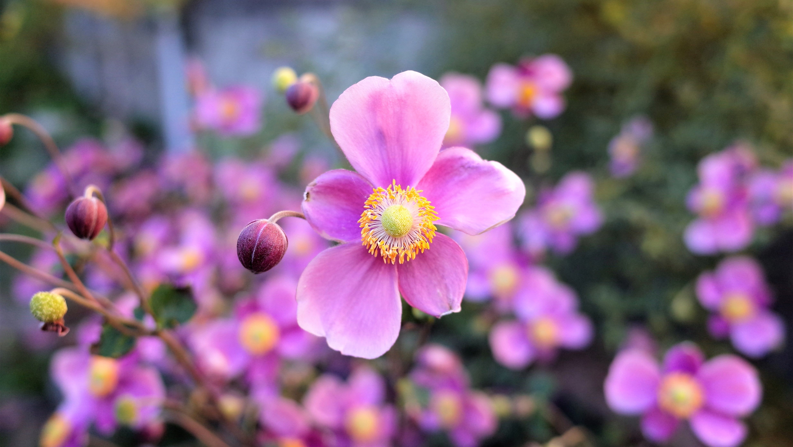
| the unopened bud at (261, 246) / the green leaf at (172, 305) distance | 0.057 m. |
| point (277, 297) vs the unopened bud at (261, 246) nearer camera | The unopened bud at (261, 246). |
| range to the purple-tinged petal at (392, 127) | 0.127 m. |
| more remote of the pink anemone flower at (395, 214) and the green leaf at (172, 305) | The green leaf. |
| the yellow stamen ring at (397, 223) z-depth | 0.131 m. |
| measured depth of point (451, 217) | 0.131 m. |
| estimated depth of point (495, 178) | 0.126 m. |
